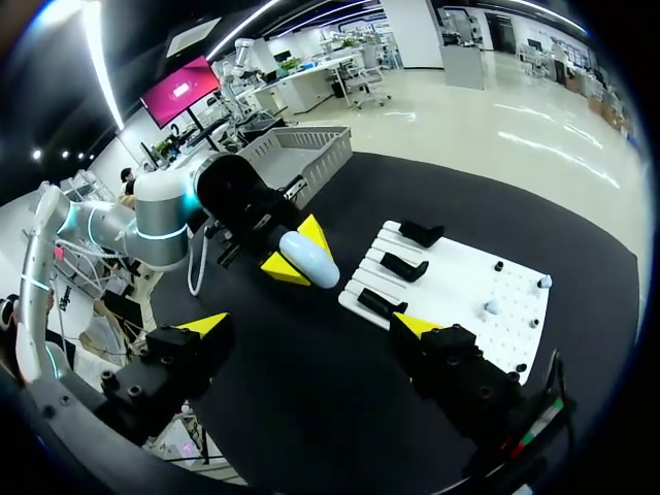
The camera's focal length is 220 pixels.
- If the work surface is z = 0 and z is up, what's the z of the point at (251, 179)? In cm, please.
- approximately 18.5 centimetres
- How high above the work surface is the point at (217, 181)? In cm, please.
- approximately 20.8 centimetres
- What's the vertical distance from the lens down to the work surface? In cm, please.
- approximately 28.3 centimetres
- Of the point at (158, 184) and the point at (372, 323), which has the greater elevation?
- the point at (158, 184)
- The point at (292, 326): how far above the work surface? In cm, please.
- approximately 0.0 centimetres
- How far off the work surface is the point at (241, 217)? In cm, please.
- approximately 16.2 centimetres
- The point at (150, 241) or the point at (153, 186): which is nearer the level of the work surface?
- the point at (150, 241)
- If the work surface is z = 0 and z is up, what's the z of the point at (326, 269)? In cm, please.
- approximately 15.0 centimetres
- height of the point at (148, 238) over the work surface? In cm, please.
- approximately 17.8 centimetres
